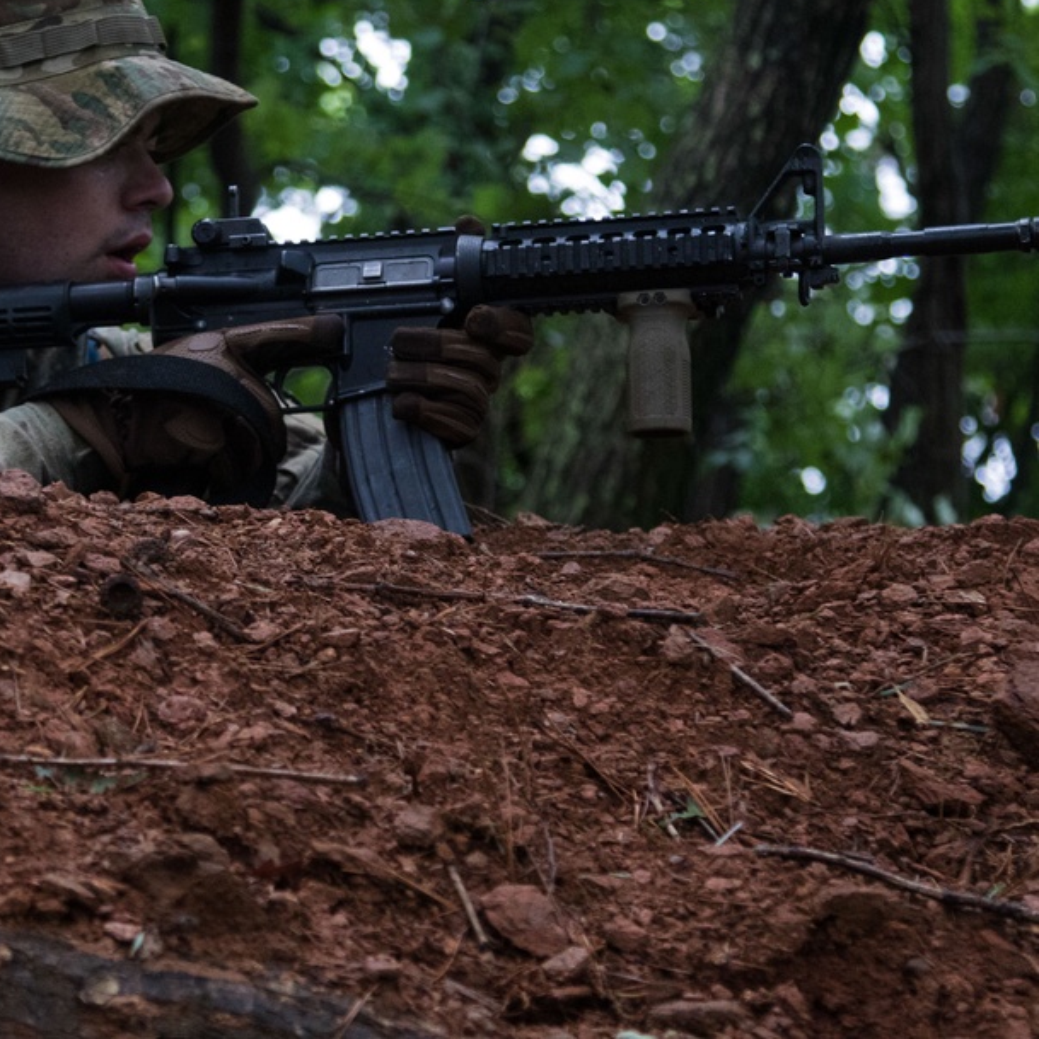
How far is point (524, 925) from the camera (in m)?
4.85
